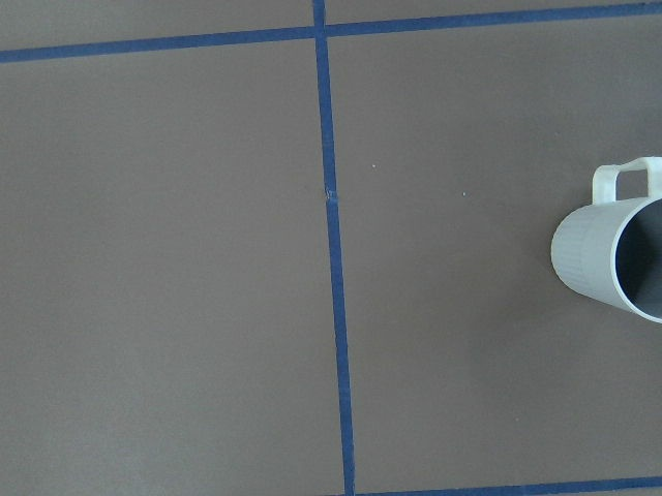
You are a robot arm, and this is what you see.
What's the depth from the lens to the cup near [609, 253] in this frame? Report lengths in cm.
31.2 centimeters

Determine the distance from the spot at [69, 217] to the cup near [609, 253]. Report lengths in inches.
16.4 inches

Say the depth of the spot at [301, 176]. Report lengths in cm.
40.3 centimeters

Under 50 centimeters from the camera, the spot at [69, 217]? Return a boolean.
true

